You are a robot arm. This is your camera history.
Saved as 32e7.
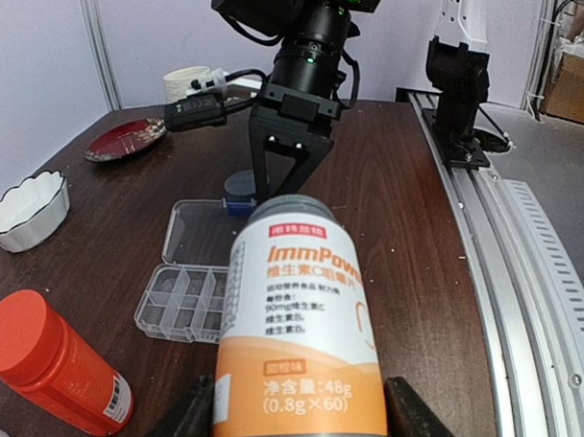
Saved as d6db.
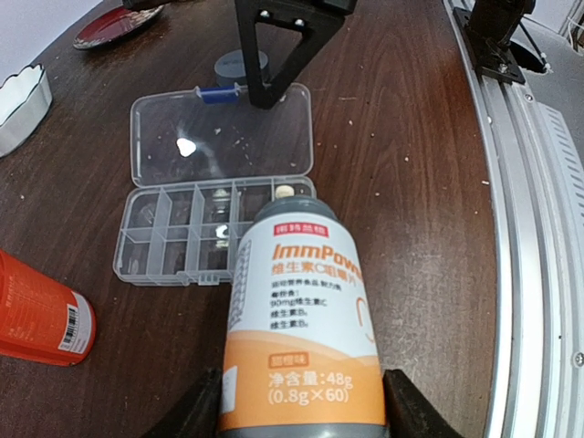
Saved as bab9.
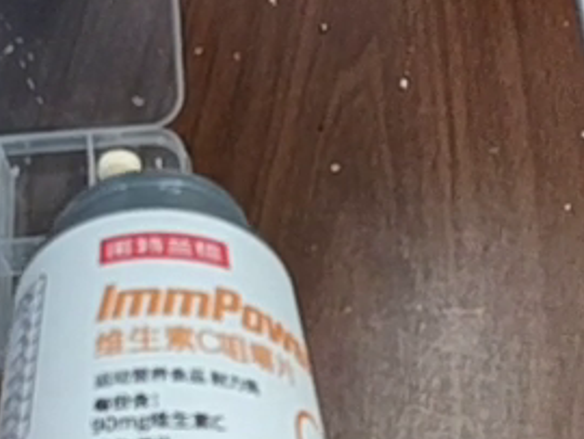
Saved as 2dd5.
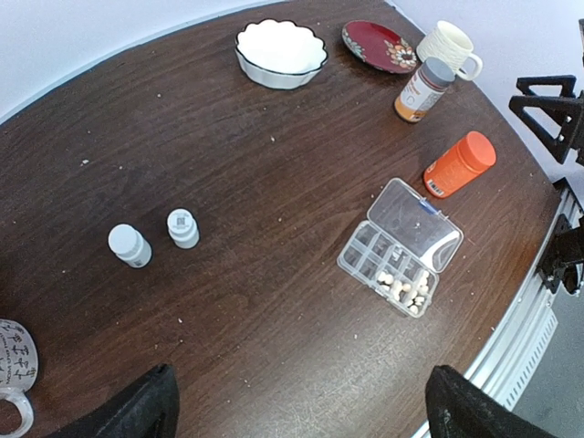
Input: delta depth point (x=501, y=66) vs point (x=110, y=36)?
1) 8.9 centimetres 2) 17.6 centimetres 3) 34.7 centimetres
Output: 2
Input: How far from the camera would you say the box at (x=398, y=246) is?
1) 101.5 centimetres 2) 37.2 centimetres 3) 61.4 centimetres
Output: 2
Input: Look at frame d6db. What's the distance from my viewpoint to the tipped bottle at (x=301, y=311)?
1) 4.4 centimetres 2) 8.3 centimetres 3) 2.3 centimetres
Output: 2
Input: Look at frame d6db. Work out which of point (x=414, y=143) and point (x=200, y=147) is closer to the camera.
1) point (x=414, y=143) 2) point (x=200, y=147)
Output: 2
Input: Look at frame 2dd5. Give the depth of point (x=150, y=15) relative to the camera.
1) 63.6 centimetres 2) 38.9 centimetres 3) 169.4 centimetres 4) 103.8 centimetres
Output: 2
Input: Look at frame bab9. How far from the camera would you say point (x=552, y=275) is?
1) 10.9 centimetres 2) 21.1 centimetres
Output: 2
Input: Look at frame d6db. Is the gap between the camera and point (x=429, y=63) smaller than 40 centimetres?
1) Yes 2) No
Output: 1
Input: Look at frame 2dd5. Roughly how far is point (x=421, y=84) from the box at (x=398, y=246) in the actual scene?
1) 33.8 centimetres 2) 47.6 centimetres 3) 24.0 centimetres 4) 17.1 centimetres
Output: 3
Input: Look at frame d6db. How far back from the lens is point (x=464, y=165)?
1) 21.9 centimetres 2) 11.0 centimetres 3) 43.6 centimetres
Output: 1
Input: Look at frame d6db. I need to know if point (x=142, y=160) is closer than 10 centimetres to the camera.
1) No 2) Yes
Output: 1
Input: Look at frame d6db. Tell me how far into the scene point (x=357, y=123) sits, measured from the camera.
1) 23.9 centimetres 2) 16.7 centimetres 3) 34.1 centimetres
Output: 1
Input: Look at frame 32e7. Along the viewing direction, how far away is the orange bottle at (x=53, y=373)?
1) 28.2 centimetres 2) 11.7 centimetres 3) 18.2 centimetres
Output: 2
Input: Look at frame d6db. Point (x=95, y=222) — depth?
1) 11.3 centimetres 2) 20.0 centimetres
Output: 2
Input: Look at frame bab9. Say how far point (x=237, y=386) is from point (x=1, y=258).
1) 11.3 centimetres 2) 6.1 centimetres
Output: 1
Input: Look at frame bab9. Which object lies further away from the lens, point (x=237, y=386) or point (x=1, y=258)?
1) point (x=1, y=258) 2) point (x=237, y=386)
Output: 1
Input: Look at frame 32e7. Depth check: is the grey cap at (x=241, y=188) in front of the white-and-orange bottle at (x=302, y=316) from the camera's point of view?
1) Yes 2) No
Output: 2
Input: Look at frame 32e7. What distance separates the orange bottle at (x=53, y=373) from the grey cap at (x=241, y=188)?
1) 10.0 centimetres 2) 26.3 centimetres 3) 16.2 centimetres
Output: 2
